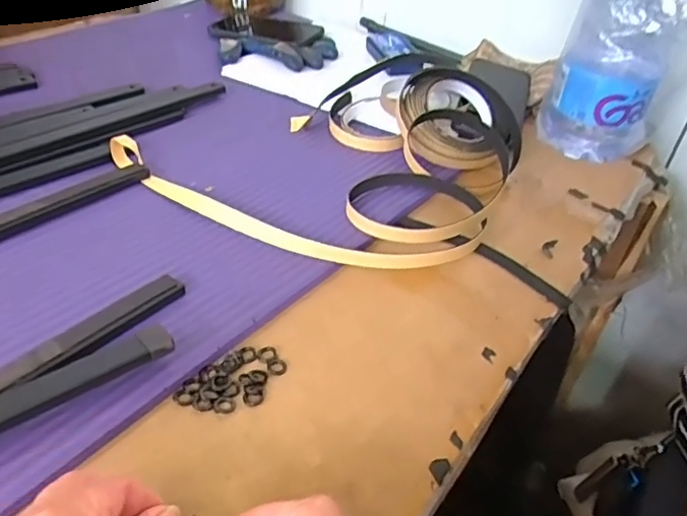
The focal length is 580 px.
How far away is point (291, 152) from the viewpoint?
25.21 inches

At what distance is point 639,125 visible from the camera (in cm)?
66.5

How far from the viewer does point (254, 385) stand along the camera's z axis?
0.37m

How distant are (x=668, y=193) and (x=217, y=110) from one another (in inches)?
21.48

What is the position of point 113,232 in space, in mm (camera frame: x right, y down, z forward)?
(-194, -22, 493)

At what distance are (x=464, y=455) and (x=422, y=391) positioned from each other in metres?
0.05

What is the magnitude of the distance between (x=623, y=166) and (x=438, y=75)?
24.1cm

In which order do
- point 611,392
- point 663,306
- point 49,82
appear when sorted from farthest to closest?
point 611,392 > point 663,306 > point 49,82

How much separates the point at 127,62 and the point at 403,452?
2.169ft

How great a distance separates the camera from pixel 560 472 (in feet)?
3.42

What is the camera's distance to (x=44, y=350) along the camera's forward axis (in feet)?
1.20

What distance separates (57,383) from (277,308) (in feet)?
0.50

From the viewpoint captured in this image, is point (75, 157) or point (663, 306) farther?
point (663, 306)

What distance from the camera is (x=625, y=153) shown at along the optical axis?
683mm

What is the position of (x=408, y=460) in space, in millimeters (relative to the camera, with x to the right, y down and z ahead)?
(39, 122, 352)

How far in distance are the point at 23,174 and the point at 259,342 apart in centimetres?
31.9

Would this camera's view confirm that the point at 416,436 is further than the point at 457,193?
No

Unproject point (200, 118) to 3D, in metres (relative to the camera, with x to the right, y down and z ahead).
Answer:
(-0.167, -0.164, 0.685)

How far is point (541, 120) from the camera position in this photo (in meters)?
0.70

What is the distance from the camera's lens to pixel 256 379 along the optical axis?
1.233 ft

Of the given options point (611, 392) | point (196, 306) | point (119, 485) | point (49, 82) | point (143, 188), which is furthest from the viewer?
point (611, 392)

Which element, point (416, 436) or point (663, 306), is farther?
point (663, 306)

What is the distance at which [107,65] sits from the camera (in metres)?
0.77
